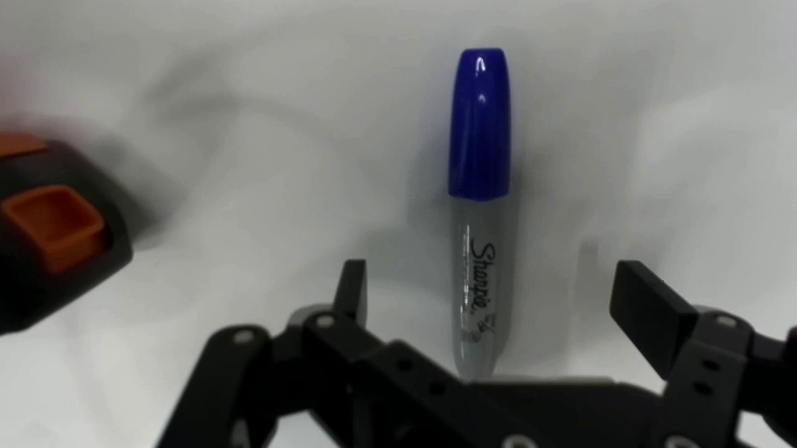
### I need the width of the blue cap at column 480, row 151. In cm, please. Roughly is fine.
Just about 2 cm.

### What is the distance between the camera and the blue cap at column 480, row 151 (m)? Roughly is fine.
Roughly 0.15 m from the viewpoint.

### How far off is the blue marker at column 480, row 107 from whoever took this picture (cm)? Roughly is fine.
Estimated at 14 cm.

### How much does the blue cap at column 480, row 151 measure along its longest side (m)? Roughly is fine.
Maybe 0.05 m.

